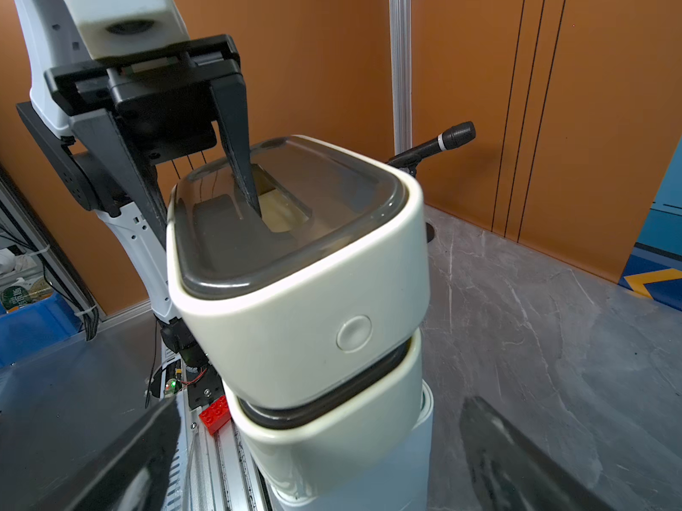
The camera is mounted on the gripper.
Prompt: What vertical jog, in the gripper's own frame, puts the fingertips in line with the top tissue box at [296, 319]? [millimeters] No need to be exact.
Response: Relative to where the jaws point in the wrist view, the top tissue box at [296, 319] is 21mm up.

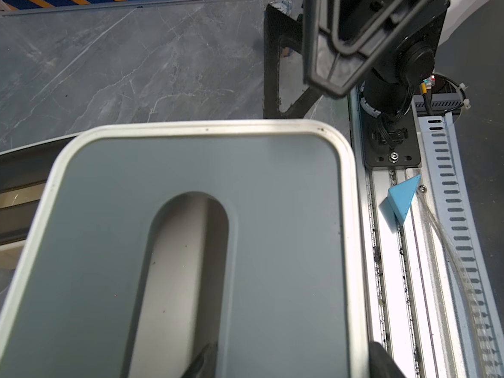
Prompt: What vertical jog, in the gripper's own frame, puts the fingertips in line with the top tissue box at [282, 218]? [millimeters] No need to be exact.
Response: Relative to where the jaws point in the wrist view, the top tissue box at [282, 218] is 33mm up.

